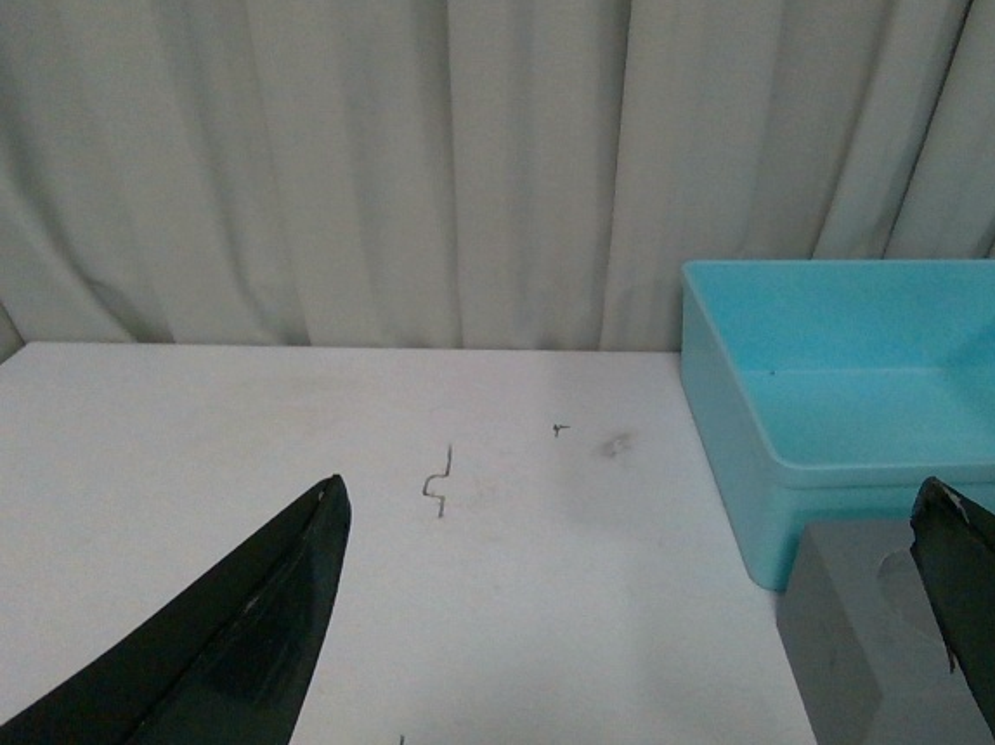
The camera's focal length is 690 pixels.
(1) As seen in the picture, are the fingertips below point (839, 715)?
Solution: no
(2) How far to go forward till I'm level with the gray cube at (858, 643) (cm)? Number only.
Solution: 10.5
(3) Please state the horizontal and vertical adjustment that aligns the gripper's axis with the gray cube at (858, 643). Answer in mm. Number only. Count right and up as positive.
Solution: [118, -182]
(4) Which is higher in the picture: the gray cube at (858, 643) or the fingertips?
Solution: the fingertips
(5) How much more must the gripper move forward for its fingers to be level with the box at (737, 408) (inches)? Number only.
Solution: 10.0
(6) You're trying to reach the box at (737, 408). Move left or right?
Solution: right
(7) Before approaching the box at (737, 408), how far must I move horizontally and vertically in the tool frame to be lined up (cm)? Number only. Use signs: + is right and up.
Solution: [10.0, -16.9]
